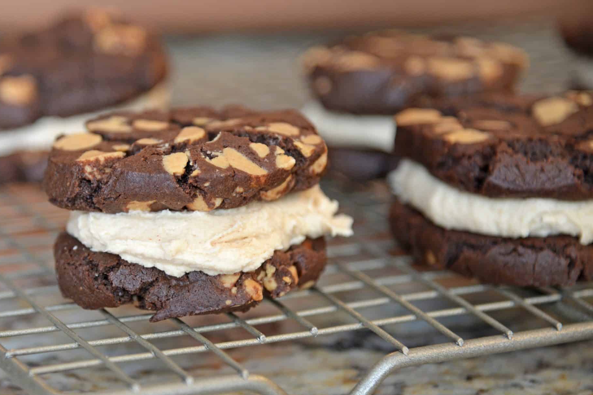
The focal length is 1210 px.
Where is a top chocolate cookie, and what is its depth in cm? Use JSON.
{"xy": [184, 160], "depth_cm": 28.7}
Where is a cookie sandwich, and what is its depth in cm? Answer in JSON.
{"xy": [189, 210], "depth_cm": 29.1}
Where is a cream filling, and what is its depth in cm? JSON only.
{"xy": [210, 233], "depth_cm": 29.1}
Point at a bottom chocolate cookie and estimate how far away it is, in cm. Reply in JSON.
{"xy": [181, 290], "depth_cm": 29.1}
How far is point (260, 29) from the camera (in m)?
0.585
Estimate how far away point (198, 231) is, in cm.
29.0
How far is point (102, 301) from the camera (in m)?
0.296
